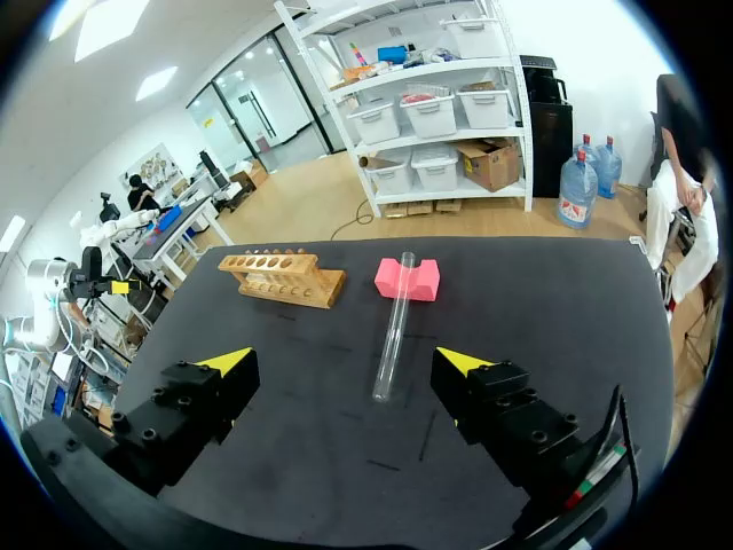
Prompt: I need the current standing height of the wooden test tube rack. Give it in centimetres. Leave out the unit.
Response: 8.4

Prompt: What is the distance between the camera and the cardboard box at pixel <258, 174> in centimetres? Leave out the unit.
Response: 384.3

